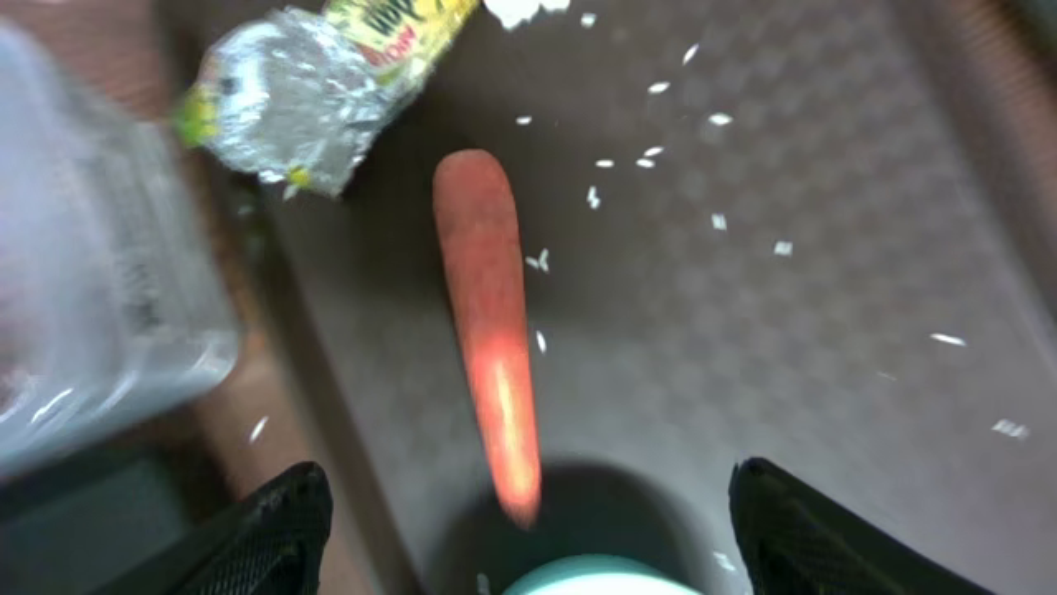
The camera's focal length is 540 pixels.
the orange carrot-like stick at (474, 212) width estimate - 2.3 cm.
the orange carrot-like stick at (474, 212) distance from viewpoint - 18.9 cm.
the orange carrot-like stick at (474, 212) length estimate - 13.9 cm.
